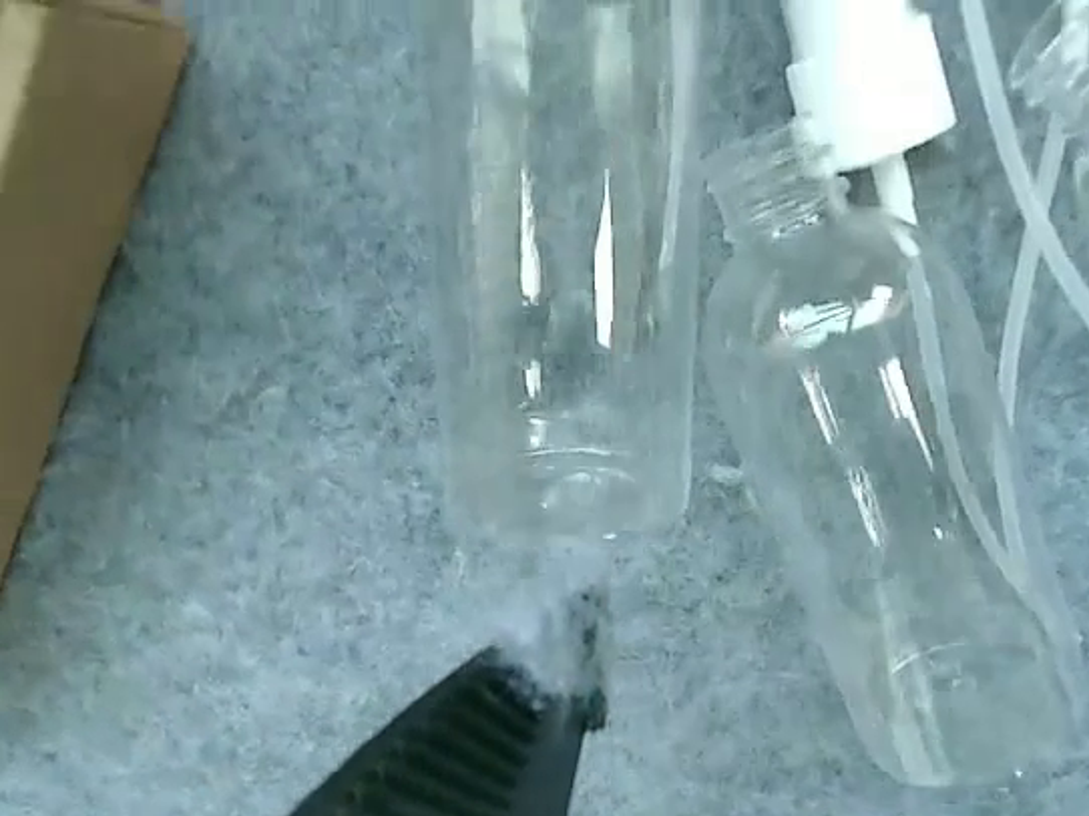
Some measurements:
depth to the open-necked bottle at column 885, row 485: 173 mm
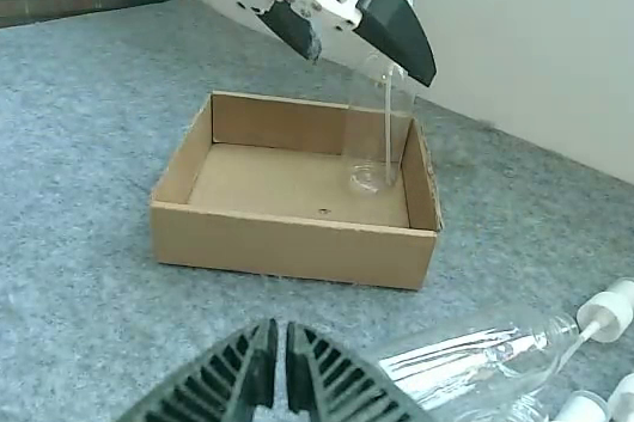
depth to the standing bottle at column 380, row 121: 355 mm
